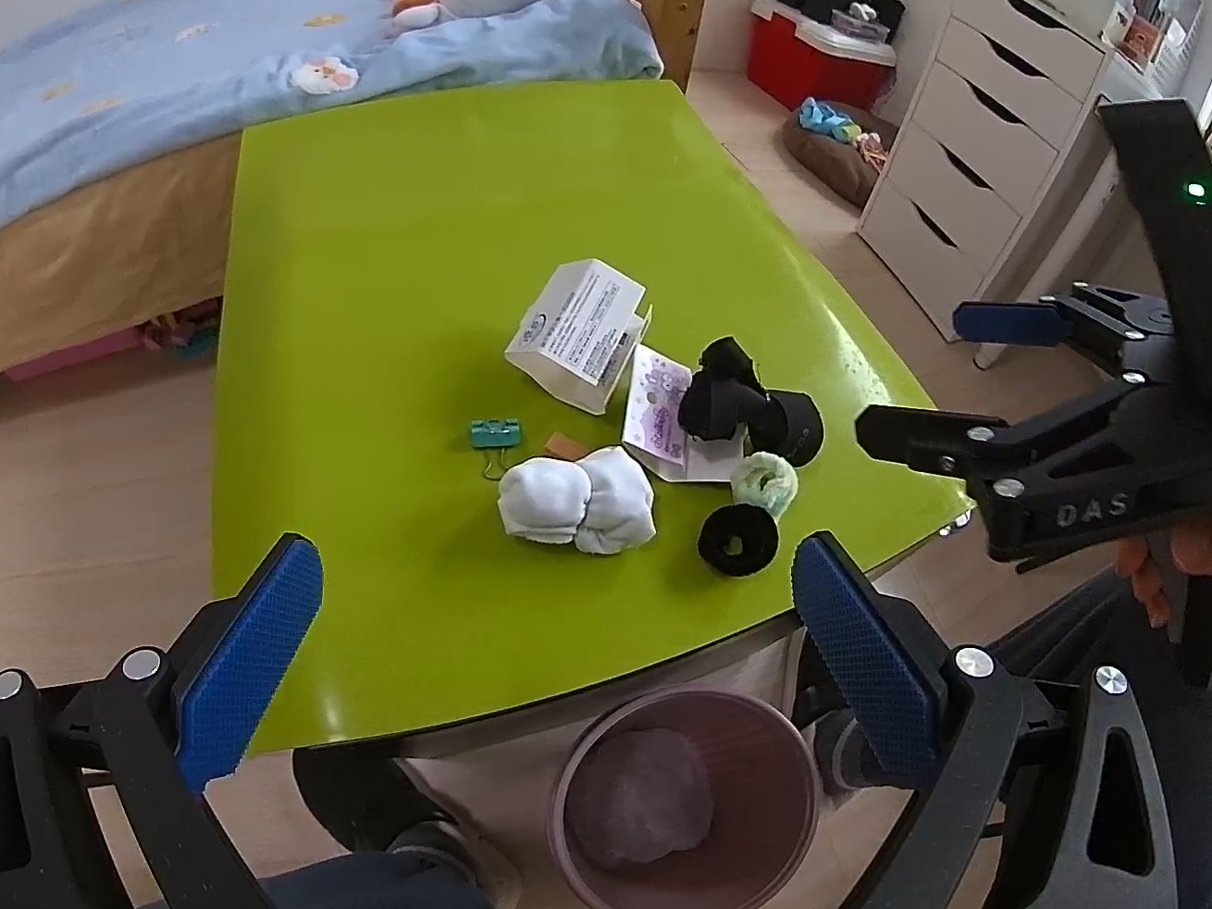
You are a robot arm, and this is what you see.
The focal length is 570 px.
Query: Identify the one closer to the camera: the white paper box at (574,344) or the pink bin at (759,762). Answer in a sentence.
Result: Depth-wise, of the white paper box at (574,344) and the pink bin at (759,762), the nearer is the white paper box.
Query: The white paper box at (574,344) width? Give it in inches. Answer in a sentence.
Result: Edge to edge, the white paper box at (574,344) spans 2.4 inches.
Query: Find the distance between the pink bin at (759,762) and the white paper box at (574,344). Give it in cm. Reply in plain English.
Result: Straight-line distance, the pink bin at (759,762) to the white paper box at (574,344): 40.3 centimetres.
